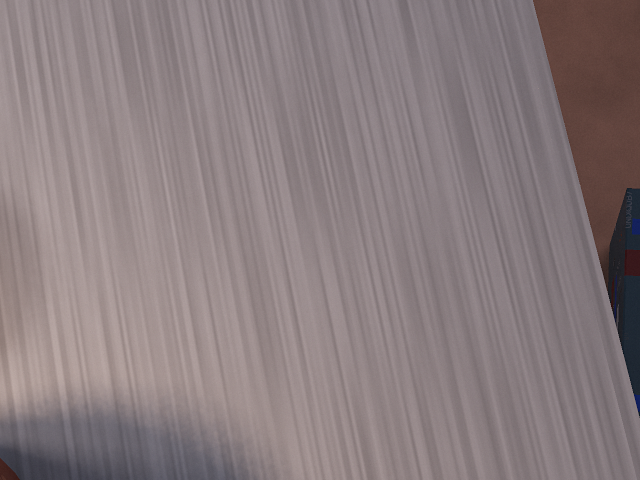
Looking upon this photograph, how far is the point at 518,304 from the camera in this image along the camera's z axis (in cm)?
40.0

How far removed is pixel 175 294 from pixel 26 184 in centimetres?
4.7

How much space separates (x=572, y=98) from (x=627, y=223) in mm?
130

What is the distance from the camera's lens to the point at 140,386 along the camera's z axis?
400 millimetres

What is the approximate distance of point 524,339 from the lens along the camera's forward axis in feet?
1.303

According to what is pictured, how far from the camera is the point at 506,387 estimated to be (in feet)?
1.292

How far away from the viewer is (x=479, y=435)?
0.391m

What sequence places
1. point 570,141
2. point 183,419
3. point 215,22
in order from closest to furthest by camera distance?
point 183,419, point 215,22, point 570,141

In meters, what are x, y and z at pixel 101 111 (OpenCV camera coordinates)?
(-0.054, -0.032, 0.422)

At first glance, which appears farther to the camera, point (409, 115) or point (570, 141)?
point (570, 141)

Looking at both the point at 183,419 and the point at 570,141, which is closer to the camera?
the point at 183,419

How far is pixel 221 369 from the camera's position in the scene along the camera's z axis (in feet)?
1.311

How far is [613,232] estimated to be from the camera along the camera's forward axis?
836 millimetres

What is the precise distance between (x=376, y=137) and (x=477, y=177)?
2.6 centimetres

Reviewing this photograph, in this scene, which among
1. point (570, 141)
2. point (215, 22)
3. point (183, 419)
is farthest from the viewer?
point (570, 141)

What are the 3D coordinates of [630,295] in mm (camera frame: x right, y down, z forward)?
(137, 25, 760)

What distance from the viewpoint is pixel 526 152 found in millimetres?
411

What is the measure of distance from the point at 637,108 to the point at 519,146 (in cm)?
48.2

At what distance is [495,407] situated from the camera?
1.288 feet

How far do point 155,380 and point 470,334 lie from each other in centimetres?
7.4

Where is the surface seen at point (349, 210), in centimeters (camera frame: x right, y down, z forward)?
(0.7, -0.7, 41.0)

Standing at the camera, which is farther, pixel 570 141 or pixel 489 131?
pixel 570 141

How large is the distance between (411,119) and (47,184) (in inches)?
3.53
